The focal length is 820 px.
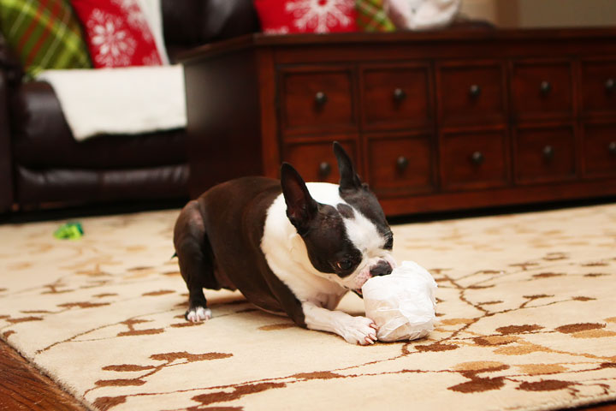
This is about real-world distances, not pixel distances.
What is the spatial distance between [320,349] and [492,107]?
2075mm

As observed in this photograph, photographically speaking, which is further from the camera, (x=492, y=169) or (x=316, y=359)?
(x=492, y=169)

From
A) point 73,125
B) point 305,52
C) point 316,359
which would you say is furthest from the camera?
point 73,125

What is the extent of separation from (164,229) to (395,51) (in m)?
1.13

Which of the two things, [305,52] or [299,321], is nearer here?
[299,321]

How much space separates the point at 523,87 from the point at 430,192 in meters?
0.57

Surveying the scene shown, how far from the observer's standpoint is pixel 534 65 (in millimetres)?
3219

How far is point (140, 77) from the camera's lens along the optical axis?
12.9 ft

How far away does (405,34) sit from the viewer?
119 inches

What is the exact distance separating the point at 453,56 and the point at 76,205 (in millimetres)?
2249

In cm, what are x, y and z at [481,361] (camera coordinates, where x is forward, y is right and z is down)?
(116, 24, 22)

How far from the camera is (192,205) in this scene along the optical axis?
1.75 m

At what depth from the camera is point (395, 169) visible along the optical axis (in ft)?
10.0

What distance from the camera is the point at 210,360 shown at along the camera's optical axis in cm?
129

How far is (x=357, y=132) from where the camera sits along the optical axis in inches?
118

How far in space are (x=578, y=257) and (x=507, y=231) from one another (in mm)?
619

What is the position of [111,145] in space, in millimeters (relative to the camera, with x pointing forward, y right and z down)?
(3838, -914, -281)

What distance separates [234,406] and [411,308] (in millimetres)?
395

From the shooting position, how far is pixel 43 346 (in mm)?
1443

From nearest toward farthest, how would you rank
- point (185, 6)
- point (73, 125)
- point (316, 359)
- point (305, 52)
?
1. point (316, 359)
2. point (305, 52)
3. point (73, 125)
4. point (185, 6)

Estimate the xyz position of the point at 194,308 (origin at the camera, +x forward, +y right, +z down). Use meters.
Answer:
(1.64, -0.23, 0.21)

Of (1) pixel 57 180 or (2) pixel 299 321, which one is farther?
(1) pixel 57 180

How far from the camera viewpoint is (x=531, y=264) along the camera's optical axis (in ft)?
6.56
